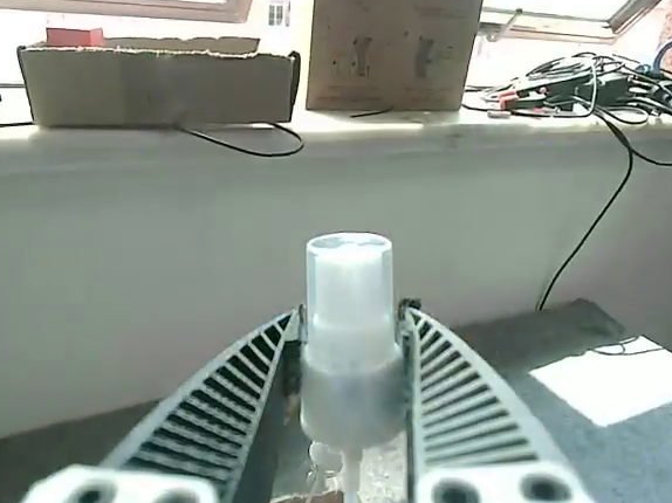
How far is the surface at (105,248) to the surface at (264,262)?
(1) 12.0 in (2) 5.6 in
2
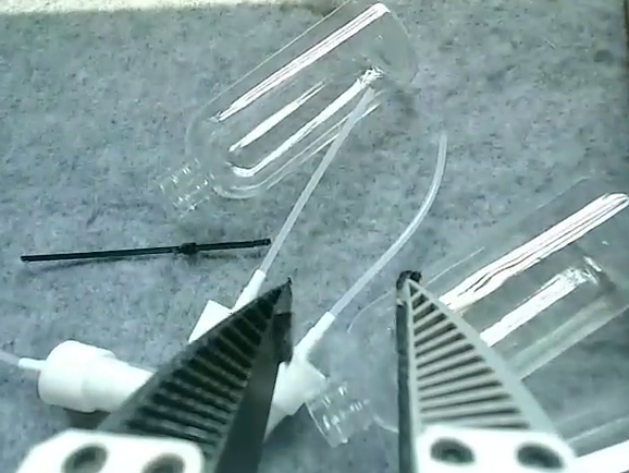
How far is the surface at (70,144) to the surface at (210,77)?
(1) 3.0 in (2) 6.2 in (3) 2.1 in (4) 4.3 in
1
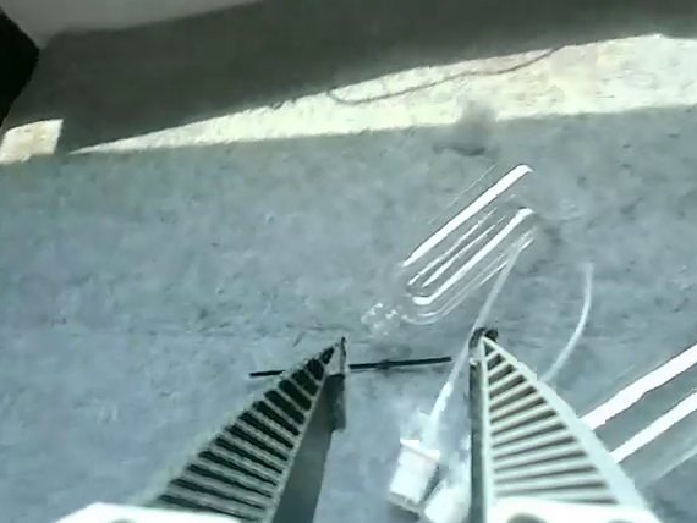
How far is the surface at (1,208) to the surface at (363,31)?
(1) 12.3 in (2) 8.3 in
1
